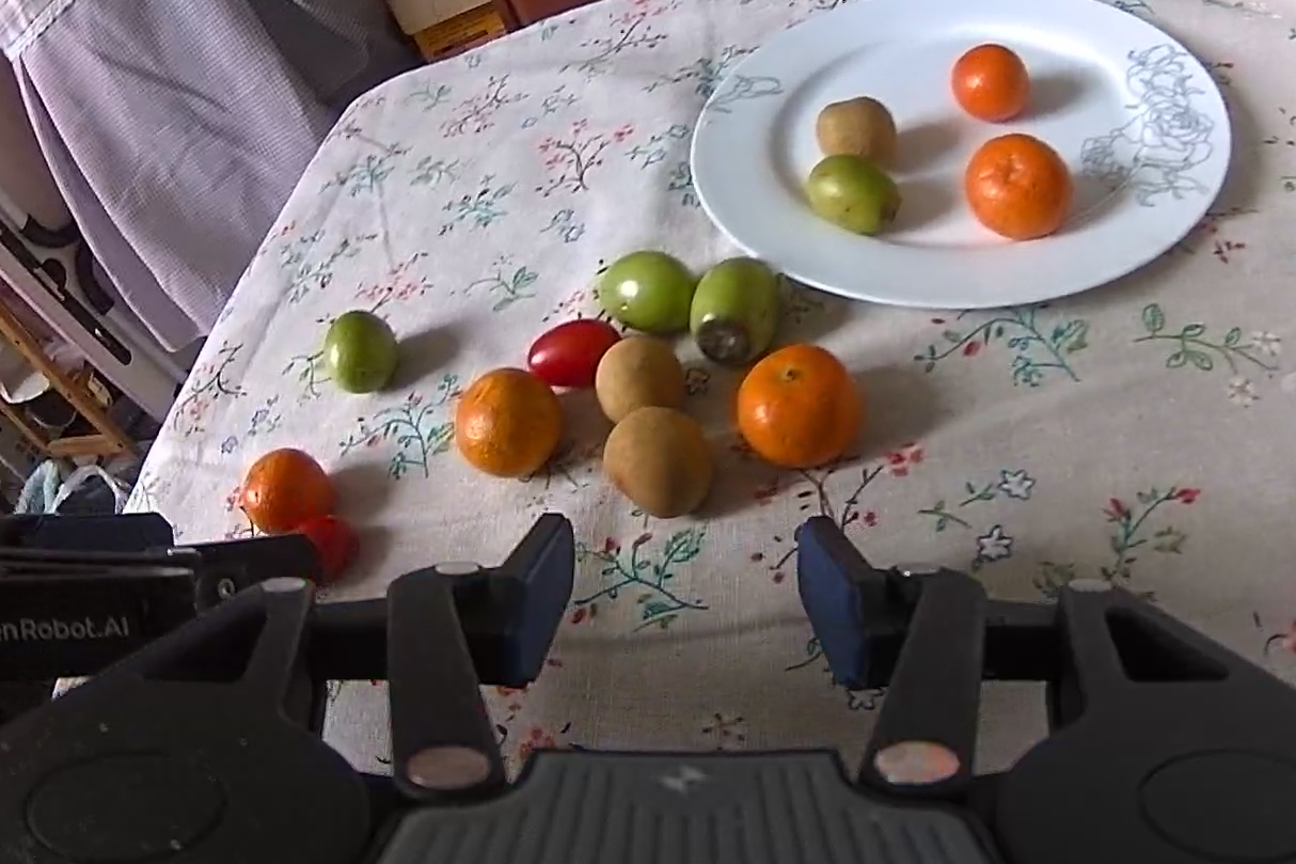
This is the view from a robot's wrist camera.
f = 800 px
Locate the brown fruit seen at (659, 465) first; is the plate seen at (1121, 98) on its left or right side in the image?
=> right
What camera-frame translation would place the red fruit seen at (564, 358) exactly where the plate seen at (1121, 98) is (left/right, up/down, forward/back)? Use cm.
=> right 20.5 cm, up 9.9 cm and forward 1.2 cm
Imagine someone sliding the plate seen at (1121, 98) over to the green fruit seen at (736, 305). Right or left, in the image?
=> left
At a 4 cm opening, is the green fruit seen at (736, 305) too wide for the gripper fingers?
=> no
Which way, up or down in the image, would the green fruit seen at (736, 305) have to slide to end up at the brown fruit seen at (659, 465)?
=> down
Is the brown fruit seen at (659, 465) under 1 cm across?
=> no
